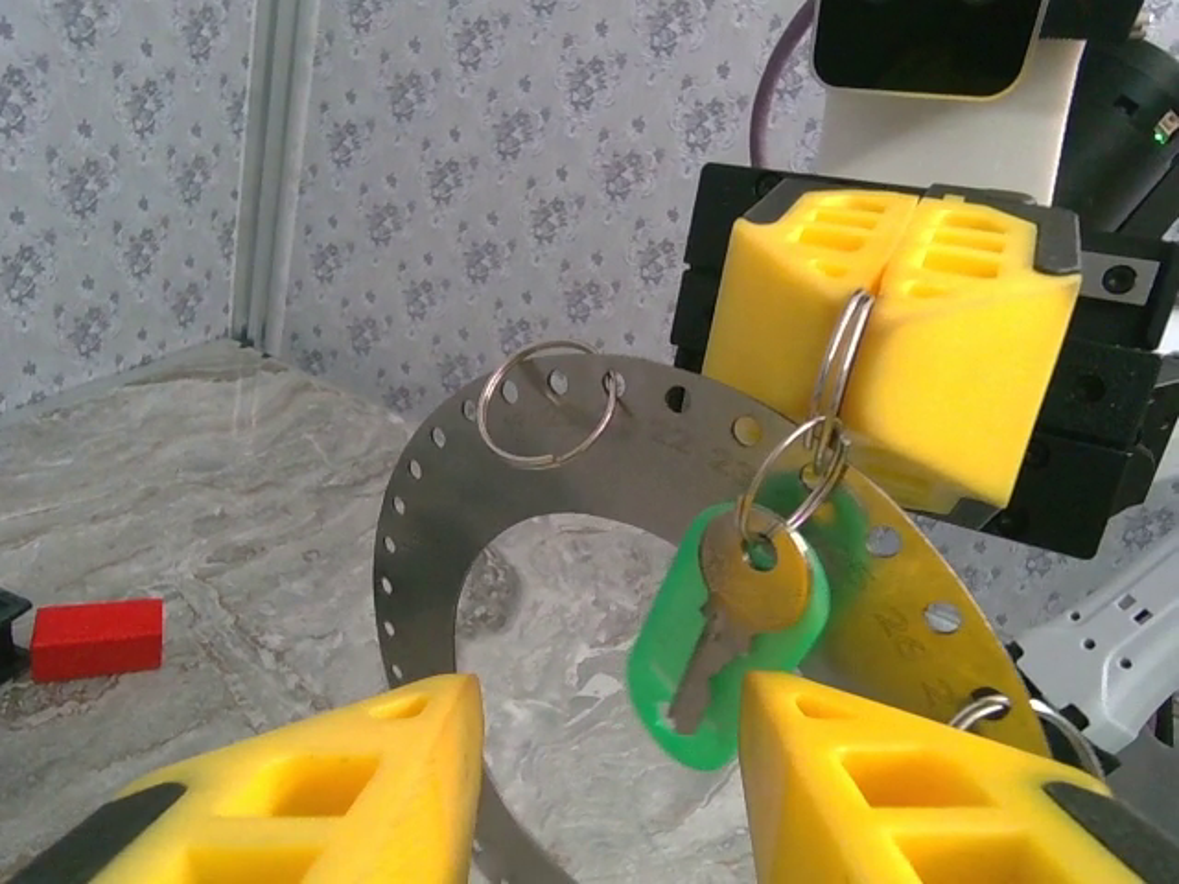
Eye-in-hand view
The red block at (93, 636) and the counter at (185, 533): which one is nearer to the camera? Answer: The red block
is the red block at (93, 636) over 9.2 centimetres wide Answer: Nope
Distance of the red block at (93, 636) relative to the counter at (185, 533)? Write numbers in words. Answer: Thirteen centimetres
